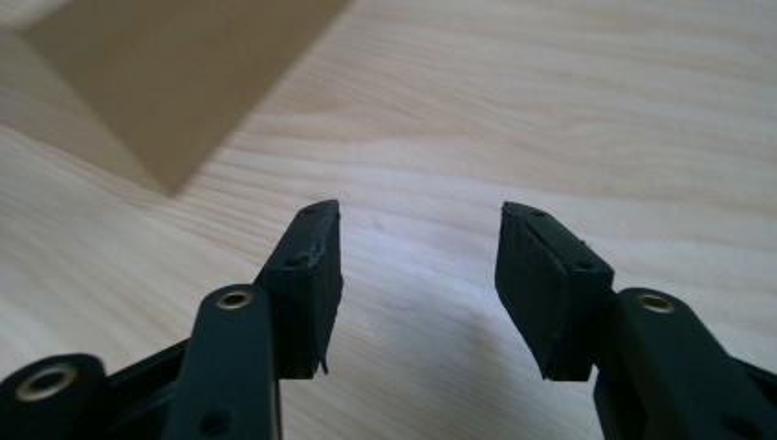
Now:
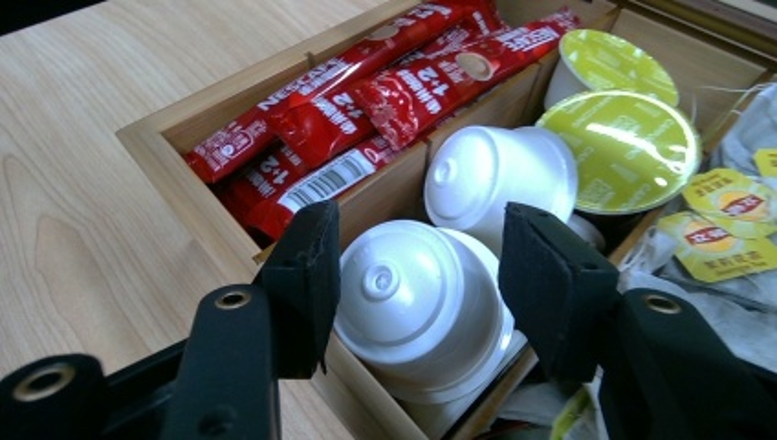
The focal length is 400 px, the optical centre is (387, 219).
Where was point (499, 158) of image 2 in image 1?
out of view
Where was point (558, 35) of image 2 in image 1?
out of view
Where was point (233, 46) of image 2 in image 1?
out of view
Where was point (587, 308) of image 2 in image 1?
on the gripper
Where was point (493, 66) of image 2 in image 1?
out of view
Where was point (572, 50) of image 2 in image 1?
out of view
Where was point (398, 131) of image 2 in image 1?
out of view
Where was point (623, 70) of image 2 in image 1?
out of view
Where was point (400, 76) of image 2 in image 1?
out of view
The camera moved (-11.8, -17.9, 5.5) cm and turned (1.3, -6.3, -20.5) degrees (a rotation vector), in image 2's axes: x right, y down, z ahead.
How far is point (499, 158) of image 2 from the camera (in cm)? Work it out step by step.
In image 1: out of view, so can't triangulate
Depth ≈ 12.5 cm
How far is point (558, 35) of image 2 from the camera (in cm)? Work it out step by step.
In image 1: out of view, so can't triangulate
Depth ≈ 18.6 cm
